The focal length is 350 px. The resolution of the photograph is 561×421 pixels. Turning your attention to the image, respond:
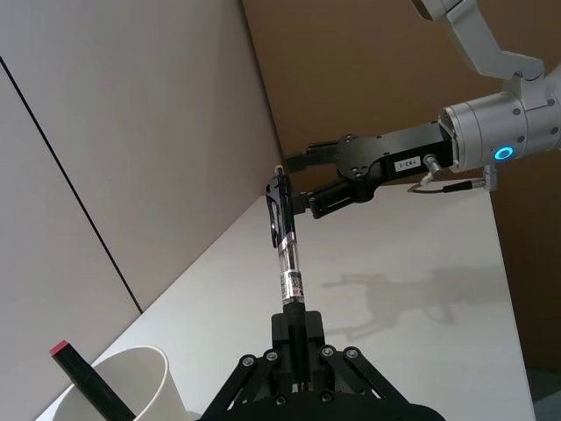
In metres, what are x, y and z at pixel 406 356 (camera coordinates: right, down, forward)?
(0.136, 0.165, 0.375)

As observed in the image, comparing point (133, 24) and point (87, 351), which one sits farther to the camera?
point (133, 24)

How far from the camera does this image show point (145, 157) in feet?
1.85

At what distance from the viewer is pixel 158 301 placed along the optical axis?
56.3 cm

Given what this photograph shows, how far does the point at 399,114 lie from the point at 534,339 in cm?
69.2

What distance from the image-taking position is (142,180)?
560mm

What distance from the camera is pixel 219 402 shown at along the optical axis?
12.7cm

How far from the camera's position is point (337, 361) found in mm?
144

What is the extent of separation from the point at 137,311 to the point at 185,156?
28.5cm

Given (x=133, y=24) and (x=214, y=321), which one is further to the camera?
(x=133, y=24)

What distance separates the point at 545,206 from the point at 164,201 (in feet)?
2.56

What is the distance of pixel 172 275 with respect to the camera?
0.61 metres

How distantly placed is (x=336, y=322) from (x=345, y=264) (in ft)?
0.43

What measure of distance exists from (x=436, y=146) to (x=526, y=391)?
0.787 ft

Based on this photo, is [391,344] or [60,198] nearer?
[391,344]

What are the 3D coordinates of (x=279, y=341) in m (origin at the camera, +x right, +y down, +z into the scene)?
(-0.001, 0.061, 0.155)

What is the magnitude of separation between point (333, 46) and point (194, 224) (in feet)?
1.57

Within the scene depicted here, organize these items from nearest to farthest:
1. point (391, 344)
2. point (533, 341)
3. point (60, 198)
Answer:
point (391, 344) < point (60, 198) < point (533, 341)

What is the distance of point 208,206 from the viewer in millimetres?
703

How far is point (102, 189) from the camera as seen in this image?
19.54 inches

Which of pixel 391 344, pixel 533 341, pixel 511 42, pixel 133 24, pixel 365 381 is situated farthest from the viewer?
pixel 533 341

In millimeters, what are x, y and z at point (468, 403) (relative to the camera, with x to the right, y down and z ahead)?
(172, 183, 315)

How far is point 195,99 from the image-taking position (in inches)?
26.58
